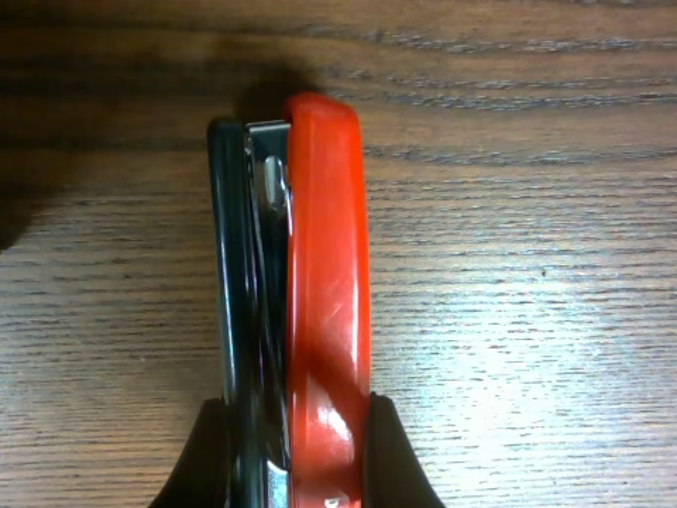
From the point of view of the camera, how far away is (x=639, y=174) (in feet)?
0.323

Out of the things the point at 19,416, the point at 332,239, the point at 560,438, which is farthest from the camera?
the point at 560,438

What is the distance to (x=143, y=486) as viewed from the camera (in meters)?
0.109

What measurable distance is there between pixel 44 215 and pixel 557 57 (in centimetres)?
10.2

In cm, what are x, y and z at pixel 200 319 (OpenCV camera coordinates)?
(-3.0, 1.4, 9.6)

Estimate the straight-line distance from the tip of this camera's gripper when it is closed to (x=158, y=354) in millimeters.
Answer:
33

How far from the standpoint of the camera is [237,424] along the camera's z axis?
7.5 cm

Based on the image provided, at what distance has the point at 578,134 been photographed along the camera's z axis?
9.4 centimetres

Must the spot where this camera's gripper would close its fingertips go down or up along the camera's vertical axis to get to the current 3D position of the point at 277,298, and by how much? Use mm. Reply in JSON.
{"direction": "up", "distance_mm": 27}

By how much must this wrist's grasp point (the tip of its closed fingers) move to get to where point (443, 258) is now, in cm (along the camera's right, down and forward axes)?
(3.1, -3.3, 0.5)

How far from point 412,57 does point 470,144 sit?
2.0 cm

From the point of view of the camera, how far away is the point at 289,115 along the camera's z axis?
0.074 m

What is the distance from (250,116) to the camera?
8.4 centimetres

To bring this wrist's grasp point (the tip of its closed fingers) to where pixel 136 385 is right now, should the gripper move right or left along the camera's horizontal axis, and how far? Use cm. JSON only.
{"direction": "left", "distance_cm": 3.7}

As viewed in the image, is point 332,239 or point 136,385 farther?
point 136,385

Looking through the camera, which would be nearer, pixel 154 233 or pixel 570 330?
pixel 154 233

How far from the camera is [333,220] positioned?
7.4 cm

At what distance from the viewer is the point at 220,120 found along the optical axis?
7.5cm

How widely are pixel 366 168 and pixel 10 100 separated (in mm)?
67

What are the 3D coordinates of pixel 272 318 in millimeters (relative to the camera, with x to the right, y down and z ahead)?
(-11, 11, 77)

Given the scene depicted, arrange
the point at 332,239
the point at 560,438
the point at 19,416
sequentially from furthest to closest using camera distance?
1. the point at 560,438
2. the point at 19,416
3. the point at 332,239

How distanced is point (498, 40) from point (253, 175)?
0.051 metres

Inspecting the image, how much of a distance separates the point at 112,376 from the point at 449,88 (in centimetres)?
9.2

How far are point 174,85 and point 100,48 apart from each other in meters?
0.014

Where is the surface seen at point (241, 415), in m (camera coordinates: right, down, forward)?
(-0.016, 0.027, 0.076)

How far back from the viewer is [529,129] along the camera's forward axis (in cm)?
9.2
